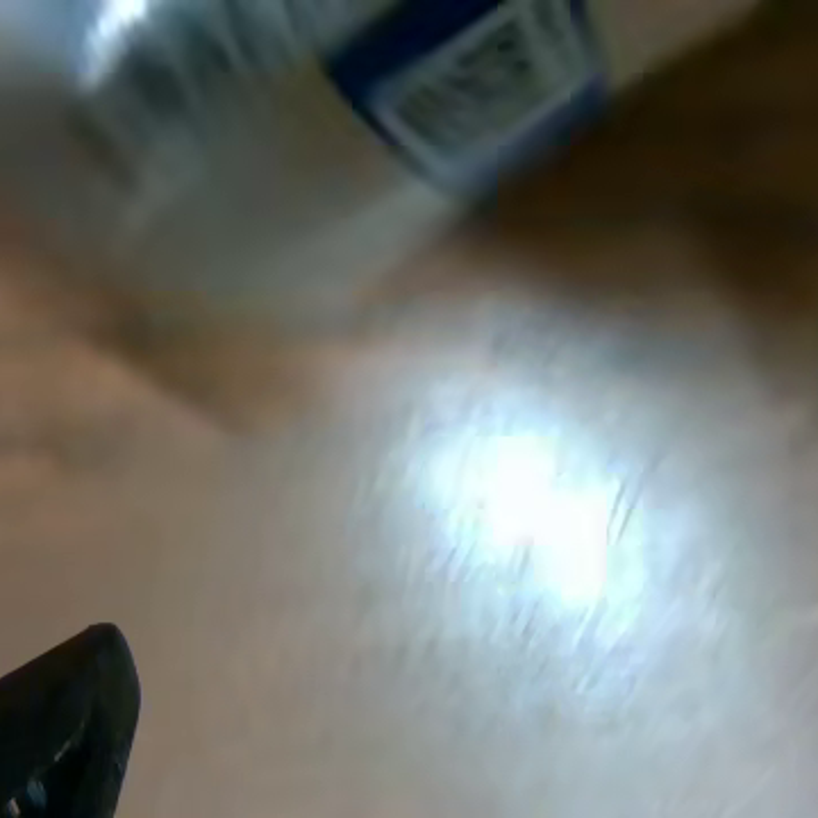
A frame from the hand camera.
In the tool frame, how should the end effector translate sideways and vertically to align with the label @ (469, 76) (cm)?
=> 0.3 centimeters to the left; 7.0 centimeters up
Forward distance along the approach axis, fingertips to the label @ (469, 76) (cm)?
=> 4.1 centimeters
